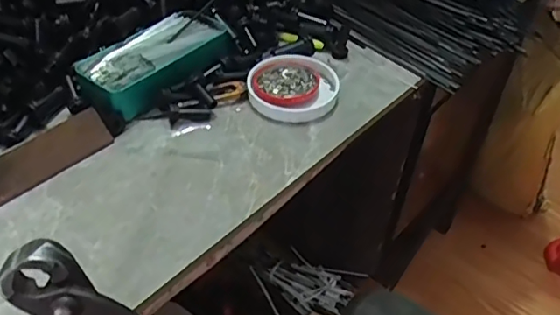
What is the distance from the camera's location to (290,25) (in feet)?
1.999

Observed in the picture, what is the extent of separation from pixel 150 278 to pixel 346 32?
34.7 cm

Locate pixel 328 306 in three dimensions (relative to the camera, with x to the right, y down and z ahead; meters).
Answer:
(0.106, 0.325, 1.204)

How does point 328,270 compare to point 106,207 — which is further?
point 328,270

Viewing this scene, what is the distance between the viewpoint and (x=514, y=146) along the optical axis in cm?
119.3

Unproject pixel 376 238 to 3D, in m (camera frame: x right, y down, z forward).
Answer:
(0.187, 0.156, 1.069)

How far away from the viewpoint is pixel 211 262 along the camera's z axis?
0.429 meters

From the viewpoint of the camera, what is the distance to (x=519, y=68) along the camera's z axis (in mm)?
947

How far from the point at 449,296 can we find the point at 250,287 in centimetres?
49.5

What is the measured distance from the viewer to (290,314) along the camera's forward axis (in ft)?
4.003

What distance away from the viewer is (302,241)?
1.184 meters

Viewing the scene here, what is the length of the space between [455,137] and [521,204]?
378 millimetres

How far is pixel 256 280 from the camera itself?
48.94 inches

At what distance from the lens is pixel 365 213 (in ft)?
3.441

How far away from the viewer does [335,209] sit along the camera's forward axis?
3.560ft

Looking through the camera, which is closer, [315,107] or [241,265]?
[315,107]

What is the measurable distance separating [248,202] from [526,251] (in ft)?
3.935

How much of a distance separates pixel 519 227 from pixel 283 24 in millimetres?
1133

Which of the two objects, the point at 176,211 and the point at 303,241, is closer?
the point at 176,211

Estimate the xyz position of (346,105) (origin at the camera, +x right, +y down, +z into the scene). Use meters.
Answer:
(0.065, -0.051, 0.546)

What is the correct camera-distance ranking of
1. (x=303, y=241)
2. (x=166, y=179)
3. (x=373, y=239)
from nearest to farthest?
1. (x=166, y=179)
2. (x=373, y=239)
3. (x=303, y=241)

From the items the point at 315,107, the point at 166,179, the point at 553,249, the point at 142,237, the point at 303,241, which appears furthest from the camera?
the point at 553,249

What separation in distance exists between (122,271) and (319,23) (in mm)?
354
